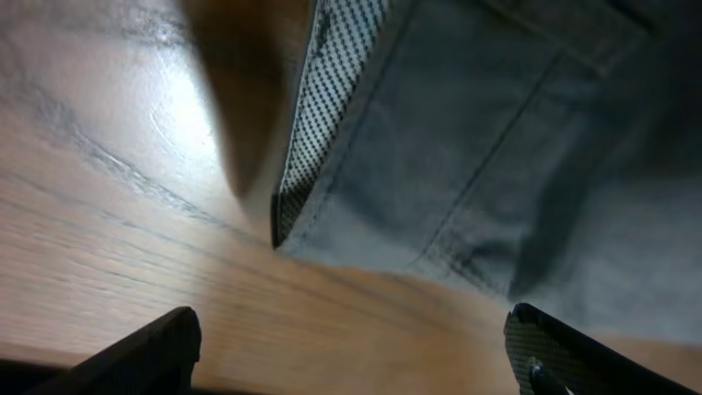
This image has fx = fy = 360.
The spot at (11, 201) to the spot at (654, 91), how far? Use cm. Roughly is fine.
Answer:
18
Which is closer to where the photo was taken from, the spot at (335, 99) or the spot at (123, 267)?
Answer:
spot at (335, 99)
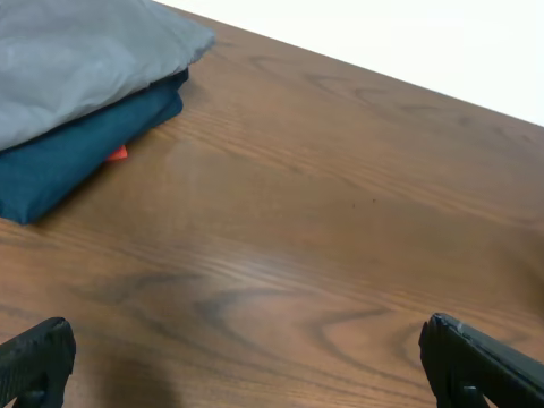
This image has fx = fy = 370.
The spot at (121, 166) to the spot at (307, 306), how far? Use cm. Roughly is fine.
Answer:
26
Which is closer to where the photo was taken from, the spot at (77, 119) or the spot at (443, 231)?
Answer:
spot at (77, 119)
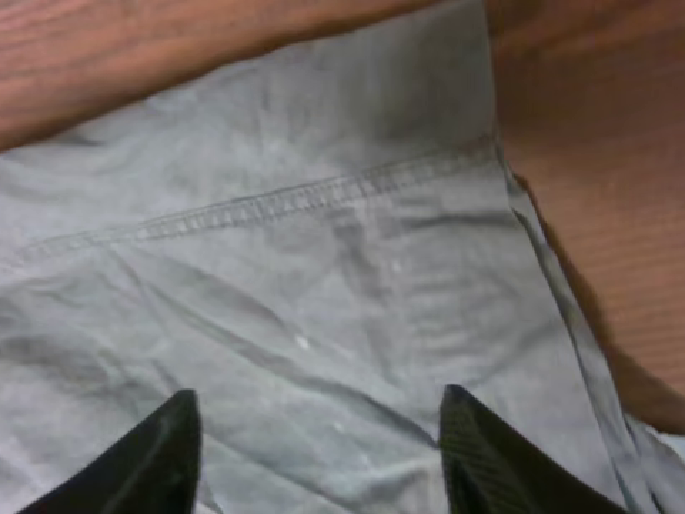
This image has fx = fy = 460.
The spot at (390, 177) to the spot at (610, 439), how far? Use cm. Roughly is fine.
Answer:
15
Which is closer to where the photo was taken from, the spot at (39, 443) or the spot at (257, 170)?
Answer:
spot at (257, 170)
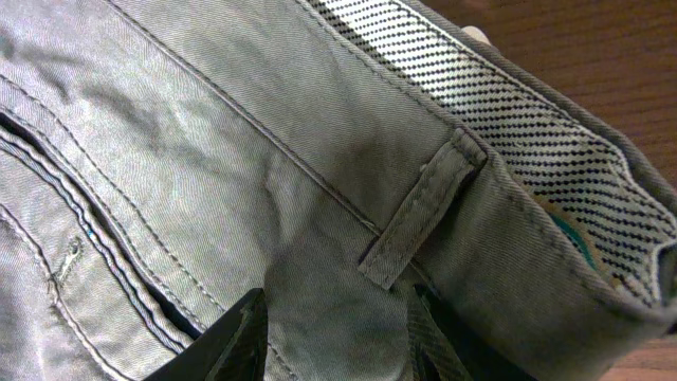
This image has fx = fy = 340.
The spot at (179, 211) to the spot at (20, 144), how far? Use cm. Roughly is fine.
Answer:
9
Which is closer to where the photo was taken from, the spot at (477, 150) or the spot at (53, 86)?
Answer:
spot at (477, 150)
